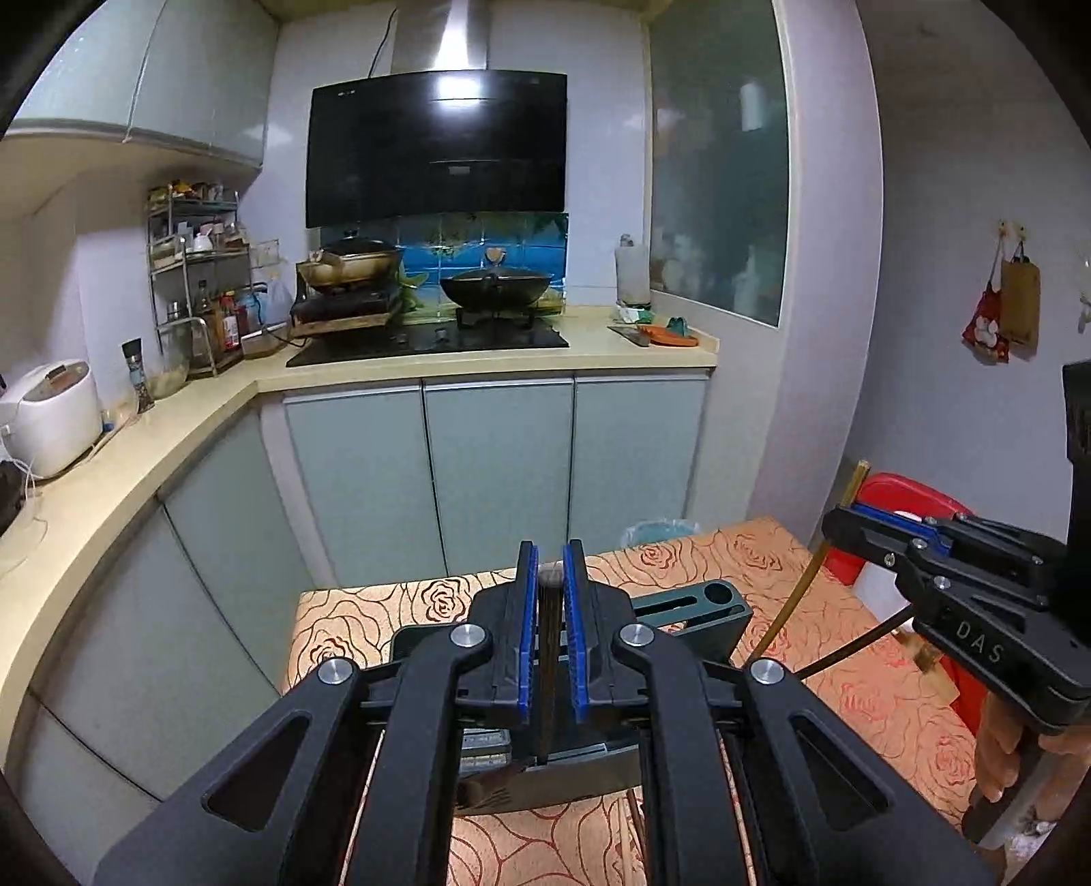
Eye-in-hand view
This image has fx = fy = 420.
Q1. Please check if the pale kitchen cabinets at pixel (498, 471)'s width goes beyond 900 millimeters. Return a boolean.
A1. false

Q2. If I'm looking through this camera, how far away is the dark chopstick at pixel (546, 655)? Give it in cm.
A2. 11.4 centimeters

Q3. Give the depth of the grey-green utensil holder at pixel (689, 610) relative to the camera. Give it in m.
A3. 0.227 meters

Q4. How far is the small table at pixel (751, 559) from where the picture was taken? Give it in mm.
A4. 494 millimeters

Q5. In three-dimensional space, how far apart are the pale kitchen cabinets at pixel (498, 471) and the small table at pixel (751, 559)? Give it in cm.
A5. 71.8 centimeters

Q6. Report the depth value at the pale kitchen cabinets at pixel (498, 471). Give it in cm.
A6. 109.0 centimeters

